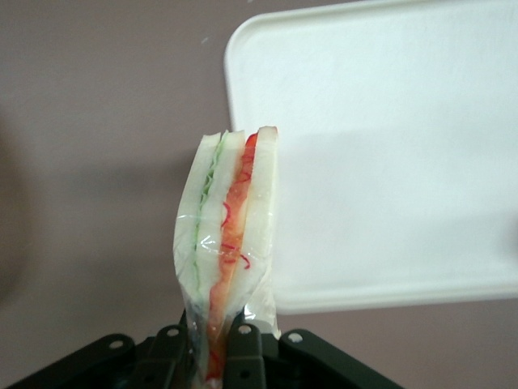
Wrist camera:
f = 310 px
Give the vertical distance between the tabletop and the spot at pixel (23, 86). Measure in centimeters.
0.0
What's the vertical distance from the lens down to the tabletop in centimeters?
29.1
